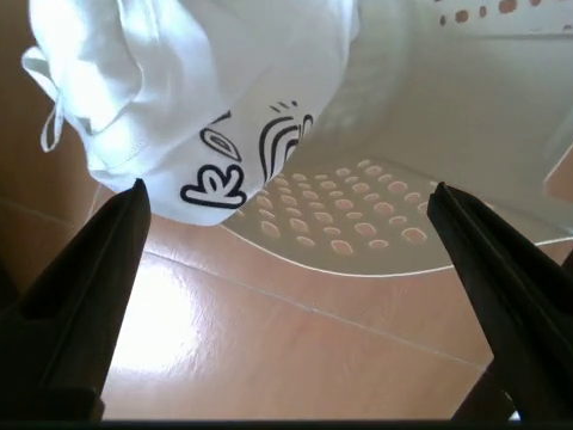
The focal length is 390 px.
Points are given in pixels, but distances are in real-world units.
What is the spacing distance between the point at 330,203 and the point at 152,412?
0.55m

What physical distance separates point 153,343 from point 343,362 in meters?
0.36

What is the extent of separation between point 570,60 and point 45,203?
66.6 cm

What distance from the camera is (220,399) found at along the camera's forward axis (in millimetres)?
728

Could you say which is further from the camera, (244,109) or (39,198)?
(39,198)

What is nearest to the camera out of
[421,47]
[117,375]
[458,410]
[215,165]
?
[215,165]

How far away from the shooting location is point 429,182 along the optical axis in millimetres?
453

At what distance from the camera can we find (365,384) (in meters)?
0.78

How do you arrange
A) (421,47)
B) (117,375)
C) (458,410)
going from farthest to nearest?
(458,410), (117,375), (421,47)

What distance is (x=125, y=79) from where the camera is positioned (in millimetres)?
228

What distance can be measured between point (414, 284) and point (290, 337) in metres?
0.25

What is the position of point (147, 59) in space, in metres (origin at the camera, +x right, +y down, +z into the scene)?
(-0.086, -0.097, 0.236)

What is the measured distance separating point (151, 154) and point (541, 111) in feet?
1.18

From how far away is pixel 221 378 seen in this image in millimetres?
715

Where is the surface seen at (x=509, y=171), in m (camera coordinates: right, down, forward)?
(0.212, -0.042, 0.383)

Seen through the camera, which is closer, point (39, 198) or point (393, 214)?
point (393, 214)

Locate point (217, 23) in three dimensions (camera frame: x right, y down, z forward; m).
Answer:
(-0.052, -0.144, 0.290)

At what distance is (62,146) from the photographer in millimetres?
547

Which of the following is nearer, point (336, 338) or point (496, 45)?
point (496, 45)

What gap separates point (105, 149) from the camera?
232mm

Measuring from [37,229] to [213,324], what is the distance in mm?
323

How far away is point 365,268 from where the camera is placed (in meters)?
0.34

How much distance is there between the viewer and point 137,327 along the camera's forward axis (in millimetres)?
656
